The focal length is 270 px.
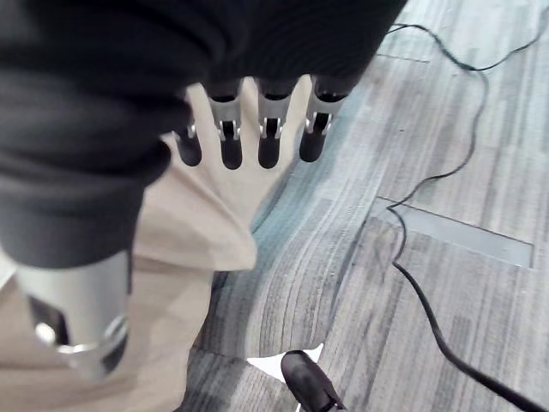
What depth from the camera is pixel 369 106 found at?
29.57 inches

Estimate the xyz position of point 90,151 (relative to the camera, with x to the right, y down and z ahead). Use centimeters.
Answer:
(-3.4, -1.3, 5.1)

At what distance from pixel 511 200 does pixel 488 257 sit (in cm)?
15.2

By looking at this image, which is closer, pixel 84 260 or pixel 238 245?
pixel 84 260

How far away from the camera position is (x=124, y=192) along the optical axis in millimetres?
61

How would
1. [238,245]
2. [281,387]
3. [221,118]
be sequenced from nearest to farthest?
[221,118]
[238,245]
[281,387]

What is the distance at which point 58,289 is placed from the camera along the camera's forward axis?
0.063 m

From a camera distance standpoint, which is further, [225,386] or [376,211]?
[376,211]

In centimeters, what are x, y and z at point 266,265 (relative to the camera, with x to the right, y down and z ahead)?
(-0.5, 10.5, 63.4)

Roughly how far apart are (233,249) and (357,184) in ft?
1.407

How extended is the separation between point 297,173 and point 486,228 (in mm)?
441

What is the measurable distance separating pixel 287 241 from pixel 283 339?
0.708 ft

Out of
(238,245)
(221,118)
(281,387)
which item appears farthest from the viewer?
(281,387)

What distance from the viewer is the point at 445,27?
804 mm

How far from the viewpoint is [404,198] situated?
0.643 metres

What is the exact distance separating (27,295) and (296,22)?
0.292 ft

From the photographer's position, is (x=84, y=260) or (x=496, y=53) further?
(x=496, y=53)

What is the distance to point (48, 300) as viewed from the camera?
6.4 centimetres

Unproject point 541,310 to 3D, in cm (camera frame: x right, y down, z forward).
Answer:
(52.4, 17.2, 51.3)

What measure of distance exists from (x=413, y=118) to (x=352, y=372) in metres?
0.635

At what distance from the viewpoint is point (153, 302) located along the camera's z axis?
291 millimetres

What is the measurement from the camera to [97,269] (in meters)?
0.066

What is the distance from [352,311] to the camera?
567mm
